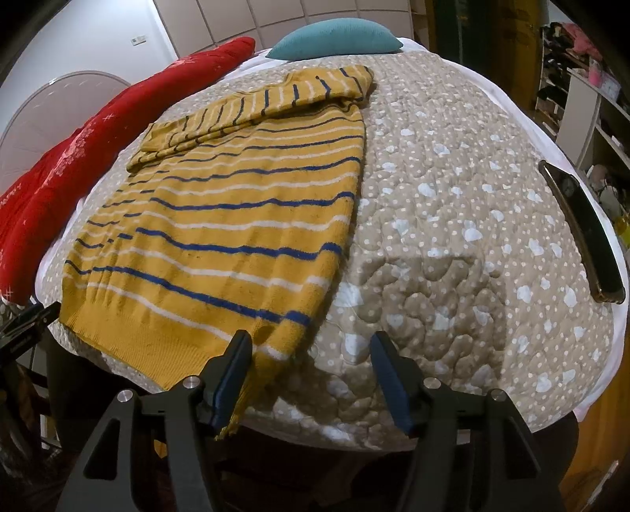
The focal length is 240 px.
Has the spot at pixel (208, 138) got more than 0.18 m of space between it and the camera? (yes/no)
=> yes
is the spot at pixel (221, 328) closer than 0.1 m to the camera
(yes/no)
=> no
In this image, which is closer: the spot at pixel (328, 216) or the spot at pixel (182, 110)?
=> The spot at pixel (328, 216), by the look of it.
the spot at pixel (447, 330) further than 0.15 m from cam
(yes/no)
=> no
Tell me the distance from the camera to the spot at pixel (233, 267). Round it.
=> About 0.15 m from the camera.
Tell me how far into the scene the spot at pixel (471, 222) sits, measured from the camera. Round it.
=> The spot at pixel (471, 222) sits about 0.14 m away.
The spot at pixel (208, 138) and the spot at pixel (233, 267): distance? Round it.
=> Looks like 0.24 m.
